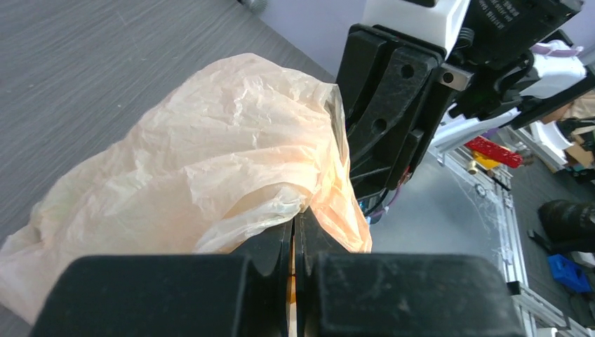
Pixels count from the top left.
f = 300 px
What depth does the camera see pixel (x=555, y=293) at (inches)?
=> 94.5 in
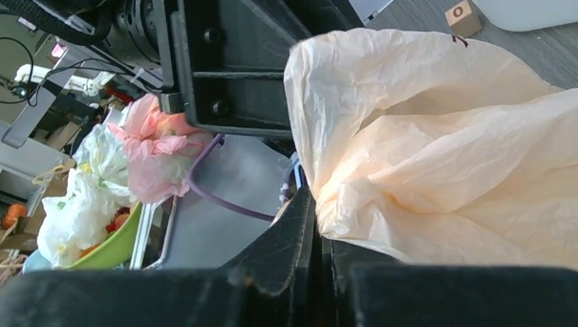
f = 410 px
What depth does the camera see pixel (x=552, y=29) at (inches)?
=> 15.5 in
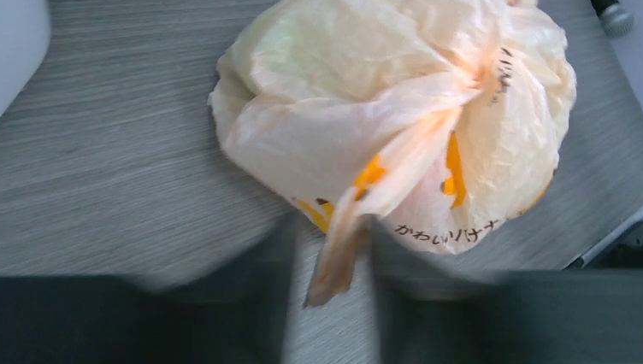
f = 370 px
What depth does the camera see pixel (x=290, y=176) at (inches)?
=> 8.1 in
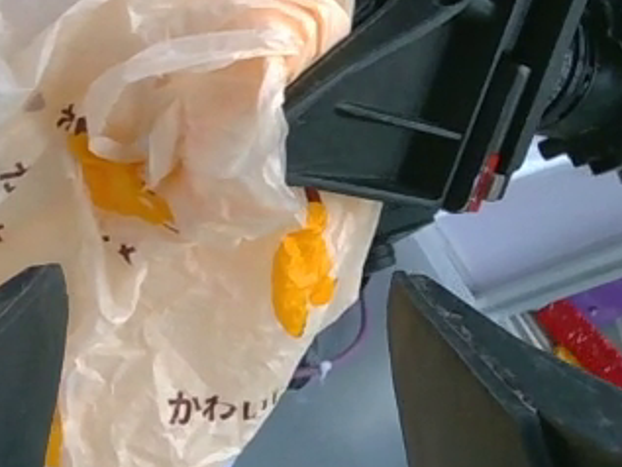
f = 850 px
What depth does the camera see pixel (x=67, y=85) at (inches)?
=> 8.4 in
